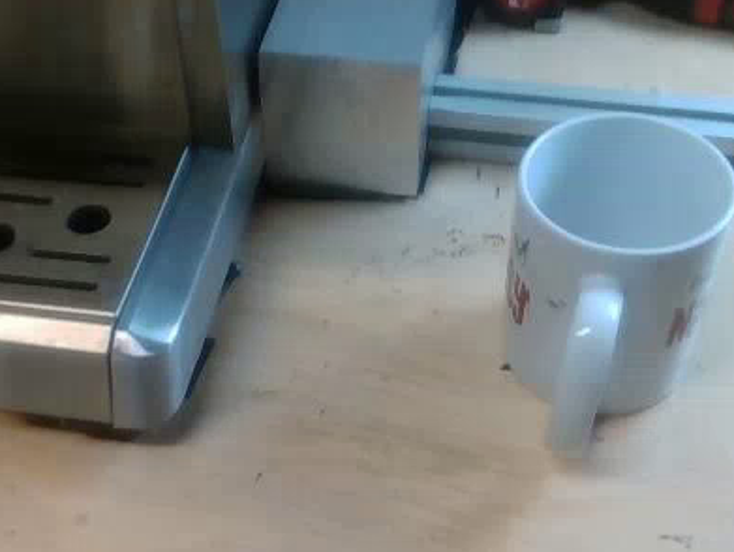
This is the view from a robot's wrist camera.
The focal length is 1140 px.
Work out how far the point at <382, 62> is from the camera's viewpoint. The camera is 53.5cm from the point at <382, 62>.
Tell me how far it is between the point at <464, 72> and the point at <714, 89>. My estimate is 13.6cm.
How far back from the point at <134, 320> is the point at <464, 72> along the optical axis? Around 21.7cm deeper.
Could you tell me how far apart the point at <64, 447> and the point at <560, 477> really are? Straight line: 20.6cm.
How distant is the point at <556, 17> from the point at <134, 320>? Around 35.4cm.
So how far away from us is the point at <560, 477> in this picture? Estimated at 46.2cm.
